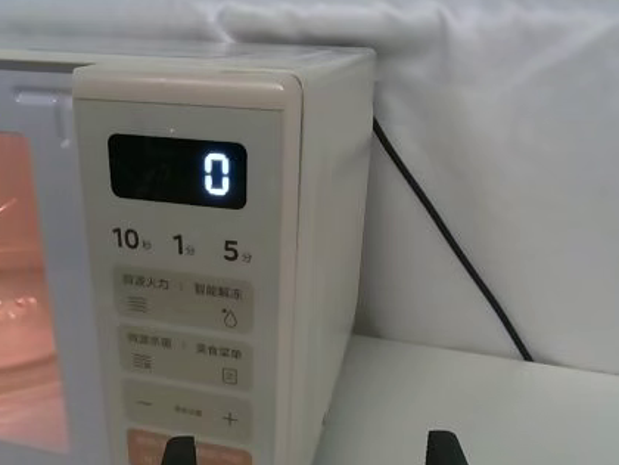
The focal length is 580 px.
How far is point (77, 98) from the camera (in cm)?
20.6
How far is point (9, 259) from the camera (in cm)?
54.0
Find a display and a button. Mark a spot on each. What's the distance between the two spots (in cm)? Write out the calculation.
Display: pixel (198, 173), depth ≈ 20.5 cm
Button: pixel (152, 403), depth ≈ 24.8 cm
Gap in the image plane ≈ 9.5 cm
Depth gap = 24.8 - 20.5 = 4.3 cm
Straight-line distance = sqrt(gap in the image plane^2 + depth gap^2) = sqrt(9.5^2 + 4.3^2) = 10.4 cm
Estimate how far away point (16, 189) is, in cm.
58.0
